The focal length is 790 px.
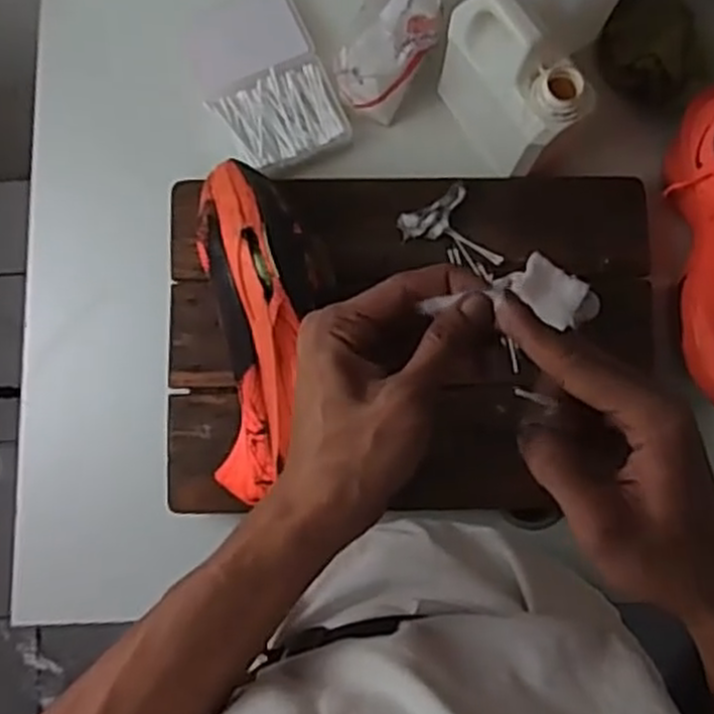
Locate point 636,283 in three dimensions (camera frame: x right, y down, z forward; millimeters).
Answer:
(245, -65, 668)

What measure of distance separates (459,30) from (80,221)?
1.277 ft

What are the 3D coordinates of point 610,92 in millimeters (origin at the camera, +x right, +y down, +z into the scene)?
(247, -258, 731)

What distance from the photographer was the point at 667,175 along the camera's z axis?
27.50 inches

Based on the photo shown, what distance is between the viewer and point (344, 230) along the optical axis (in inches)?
26.32

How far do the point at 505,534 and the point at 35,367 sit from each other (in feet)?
1.440

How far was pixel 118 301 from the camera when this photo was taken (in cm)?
76.6

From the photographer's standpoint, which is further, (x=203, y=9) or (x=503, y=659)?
(x=203, y=9)

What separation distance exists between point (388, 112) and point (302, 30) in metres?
0.108

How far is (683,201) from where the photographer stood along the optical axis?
694 millimetres

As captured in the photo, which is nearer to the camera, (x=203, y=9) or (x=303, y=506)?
(x=303, y=506)

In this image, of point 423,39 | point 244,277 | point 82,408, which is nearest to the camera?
point 244,277

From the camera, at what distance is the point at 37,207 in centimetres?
73.4

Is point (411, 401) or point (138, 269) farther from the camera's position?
point (138, 269)

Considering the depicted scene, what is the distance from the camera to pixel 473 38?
0.587 metres

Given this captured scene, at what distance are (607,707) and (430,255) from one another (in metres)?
0.411

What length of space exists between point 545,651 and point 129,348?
53.2 cm

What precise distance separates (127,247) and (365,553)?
413 mm

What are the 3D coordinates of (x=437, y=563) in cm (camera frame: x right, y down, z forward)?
(4.9, 12.2, 47.9)

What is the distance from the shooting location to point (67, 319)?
0.741m

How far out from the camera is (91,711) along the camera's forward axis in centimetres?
35.7

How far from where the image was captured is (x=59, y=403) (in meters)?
0.744

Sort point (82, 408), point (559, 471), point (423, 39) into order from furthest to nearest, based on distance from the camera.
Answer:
point (82, 408) → point (423, 39) → point (559, 471)
